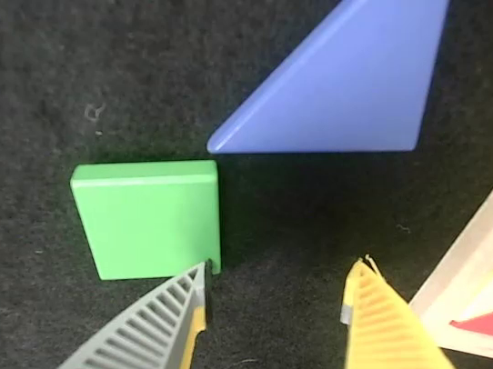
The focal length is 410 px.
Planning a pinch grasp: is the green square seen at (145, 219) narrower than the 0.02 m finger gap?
No.

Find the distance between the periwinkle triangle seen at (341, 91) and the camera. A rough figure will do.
Approx. 0.09 m.

